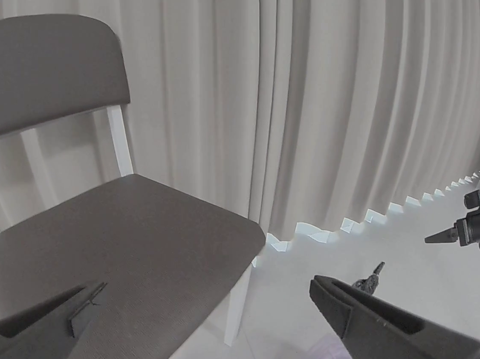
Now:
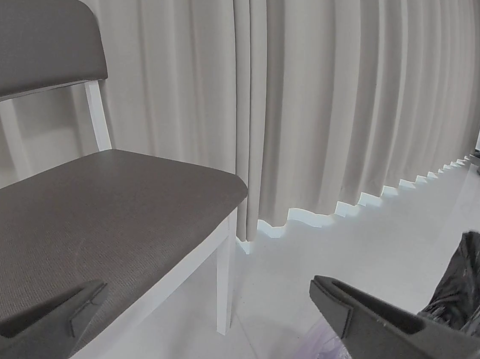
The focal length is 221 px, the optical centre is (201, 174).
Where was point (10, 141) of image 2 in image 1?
[30, 157]
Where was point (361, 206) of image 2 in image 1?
[366, 222]
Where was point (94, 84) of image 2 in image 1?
[117, 107]
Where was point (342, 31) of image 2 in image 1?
[364, 55]
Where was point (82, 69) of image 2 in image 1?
[105, 96]
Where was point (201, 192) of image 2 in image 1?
[225, 242]
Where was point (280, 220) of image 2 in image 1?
[287, 235]
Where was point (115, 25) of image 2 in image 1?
[137, 46]
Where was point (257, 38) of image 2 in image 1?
[280, 64]
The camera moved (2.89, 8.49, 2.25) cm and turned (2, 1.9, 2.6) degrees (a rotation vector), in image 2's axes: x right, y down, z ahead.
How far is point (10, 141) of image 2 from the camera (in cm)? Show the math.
Match in image 1: (30, 157)
Lens distortion: too large to triangulate
Estimated depth: about 49.6 cm
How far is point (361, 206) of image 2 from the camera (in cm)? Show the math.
Match in image 1: (366, 222)
Lens distortion: too large to triangulate
Estimated depth: about 97.4 cm
